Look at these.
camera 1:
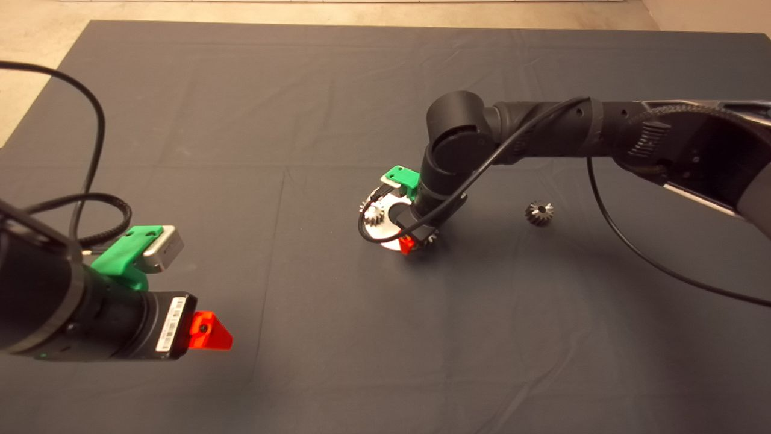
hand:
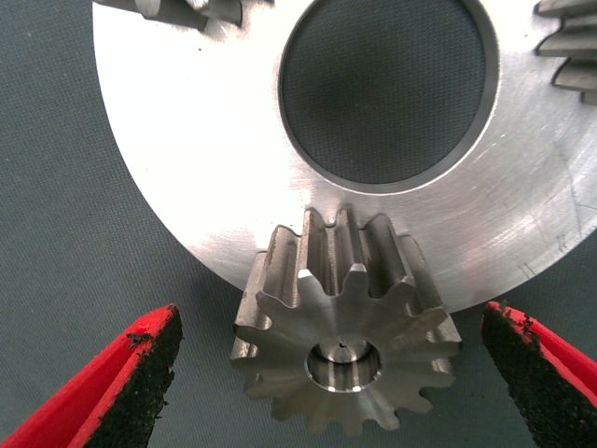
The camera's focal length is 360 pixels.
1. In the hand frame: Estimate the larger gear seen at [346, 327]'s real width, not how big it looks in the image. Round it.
About 0.05 m, judging by the image.
